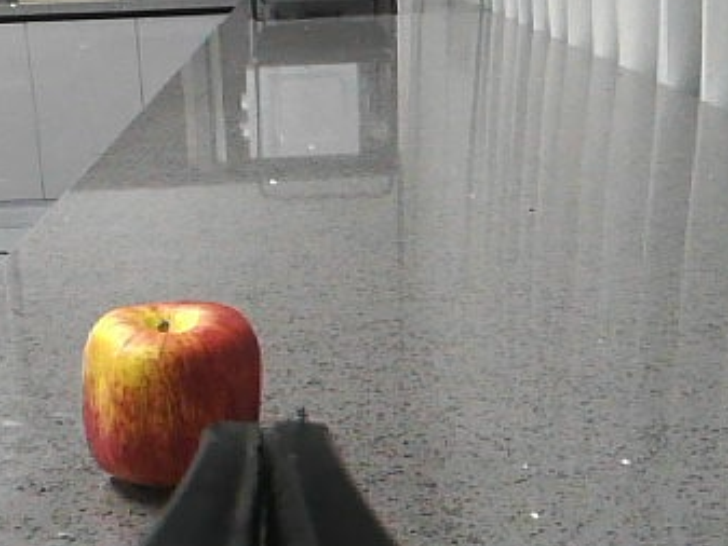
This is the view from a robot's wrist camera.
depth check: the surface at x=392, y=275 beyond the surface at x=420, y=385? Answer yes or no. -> Yes.
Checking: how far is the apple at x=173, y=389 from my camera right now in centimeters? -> I'd say 39.1 cm.
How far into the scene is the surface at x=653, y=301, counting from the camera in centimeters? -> 59.6 cm from the camera.
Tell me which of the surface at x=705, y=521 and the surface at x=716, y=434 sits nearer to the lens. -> The surface at x=705, y=521 is nearer the lens.
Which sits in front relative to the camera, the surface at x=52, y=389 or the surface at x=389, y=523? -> The surface at x=389, y=523 is the nearer one.
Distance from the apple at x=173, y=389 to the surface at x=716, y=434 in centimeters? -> Around 21.7 cm.
